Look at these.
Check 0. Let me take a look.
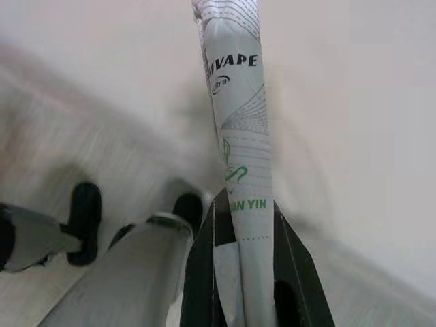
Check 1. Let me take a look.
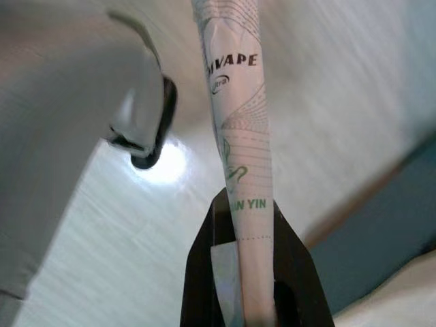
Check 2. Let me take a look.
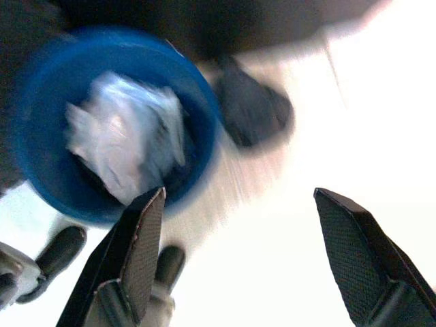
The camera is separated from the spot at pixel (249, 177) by 68 centimeters.
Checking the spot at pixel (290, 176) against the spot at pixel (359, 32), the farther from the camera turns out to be the spot at pixel (359, 32).
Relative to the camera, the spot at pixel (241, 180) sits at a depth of 68 centimeters.
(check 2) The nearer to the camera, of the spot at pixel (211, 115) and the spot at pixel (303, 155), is the spot at pixel (211, 115).
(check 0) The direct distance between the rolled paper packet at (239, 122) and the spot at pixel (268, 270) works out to 3 centimeters.
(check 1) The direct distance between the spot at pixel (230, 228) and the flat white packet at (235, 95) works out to 3 centimeters.
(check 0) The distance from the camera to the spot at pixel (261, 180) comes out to 6 centimeters.
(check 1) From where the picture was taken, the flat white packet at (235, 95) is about 7 centimeters away.
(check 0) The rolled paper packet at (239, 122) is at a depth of 7 centimeters.
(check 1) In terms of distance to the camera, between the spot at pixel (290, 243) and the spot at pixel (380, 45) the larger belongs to the spot at pixel (380, 45).
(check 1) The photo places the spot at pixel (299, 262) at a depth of 7 centimeters.
